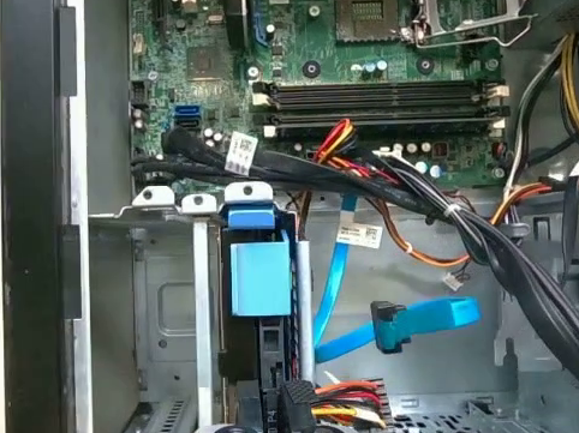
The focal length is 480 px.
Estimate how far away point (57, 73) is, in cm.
15.9
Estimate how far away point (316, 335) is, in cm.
24.9
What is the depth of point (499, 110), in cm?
29.1
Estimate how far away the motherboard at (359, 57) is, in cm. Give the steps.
Physical span: about 24.4 cm
Edges: (131, 57), (500, 57)
Span in the image = 500 - 131 = 369 px
Distance = focal length * physical span / span in the image = 480 * 24.4 / 369 = 31.7 cm
